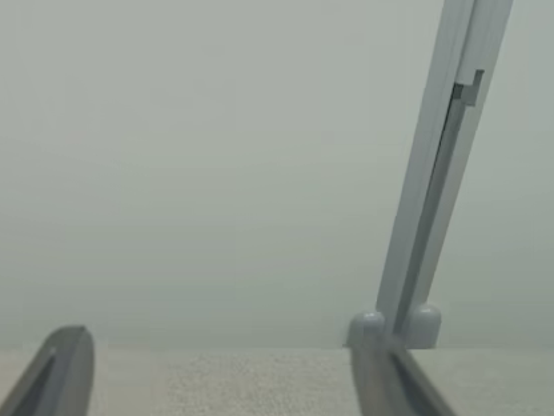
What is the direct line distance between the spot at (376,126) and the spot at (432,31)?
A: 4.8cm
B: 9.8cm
B
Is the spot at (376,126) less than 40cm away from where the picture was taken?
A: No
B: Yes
A
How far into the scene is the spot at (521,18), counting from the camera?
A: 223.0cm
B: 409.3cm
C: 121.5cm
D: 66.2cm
D
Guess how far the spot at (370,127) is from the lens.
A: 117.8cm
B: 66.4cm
B
